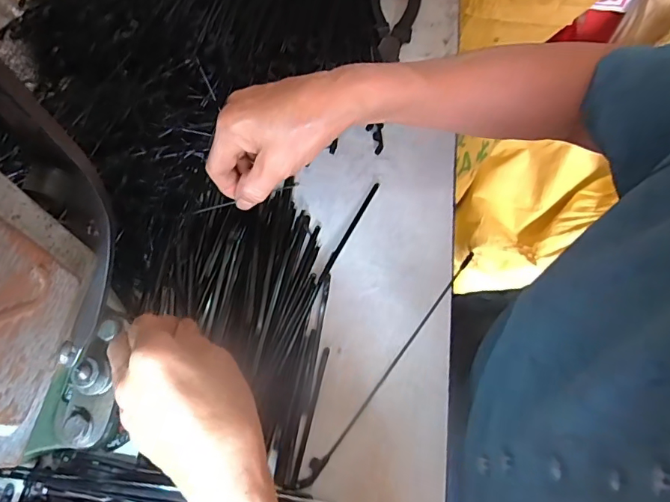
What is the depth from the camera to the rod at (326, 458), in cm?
32.3
